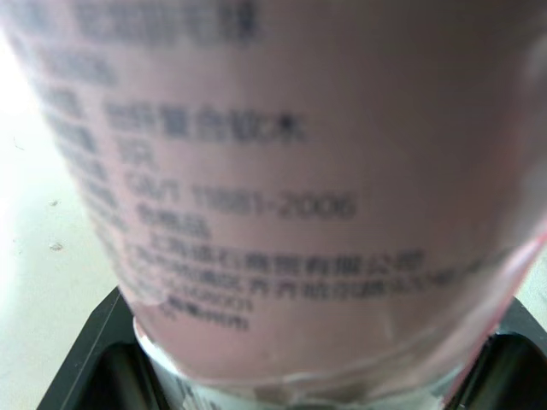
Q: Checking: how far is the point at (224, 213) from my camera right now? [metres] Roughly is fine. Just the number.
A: 0.05
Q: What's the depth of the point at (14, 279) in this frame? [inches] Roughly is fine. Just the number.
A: 5
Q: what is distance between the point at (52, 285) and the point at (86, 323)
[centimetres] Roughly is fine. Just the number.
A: 8
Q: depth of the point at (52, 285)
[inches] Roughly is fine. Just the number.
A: 5
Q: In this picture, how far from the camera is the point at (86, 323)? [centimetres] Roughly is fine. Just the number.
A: 7
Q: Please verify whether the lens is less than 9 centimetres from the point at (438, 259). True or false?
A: True
